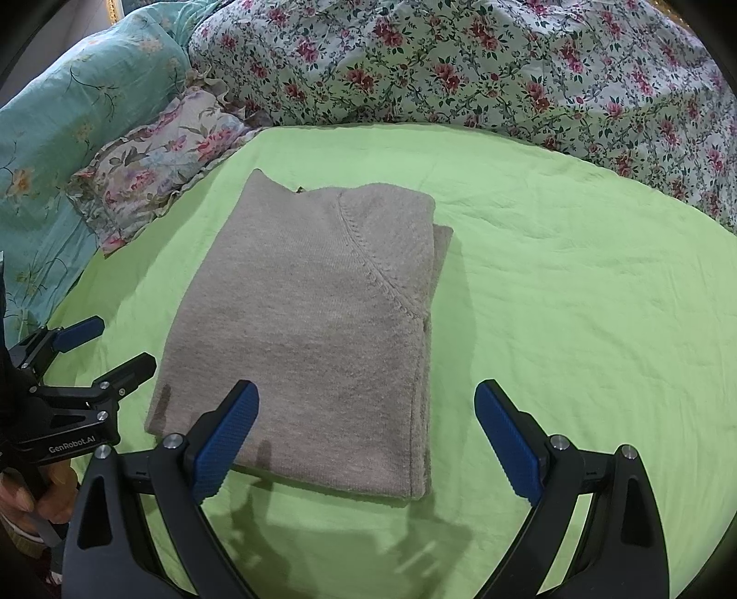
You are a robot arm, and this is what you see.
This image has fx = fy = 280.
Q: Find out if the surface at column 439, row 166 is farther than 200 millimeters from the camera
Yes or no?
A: yes
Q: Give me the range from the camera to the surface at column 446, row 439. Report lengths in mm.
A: Depth: 181 millimeters.
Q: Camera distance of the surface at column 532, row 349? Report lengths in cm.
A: Somewhere near 20.5 centimeters.
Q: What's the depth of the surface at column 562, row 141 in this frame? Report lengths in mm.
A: 322 millimeters from the camera.
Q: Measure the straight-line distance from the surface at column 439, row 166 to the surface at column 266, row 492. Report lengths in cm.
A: I get 40.9 centimeters.
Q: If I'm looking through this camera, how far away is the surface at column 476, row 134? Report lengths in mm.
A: Roughly 367 millimeters from the viewpoint.
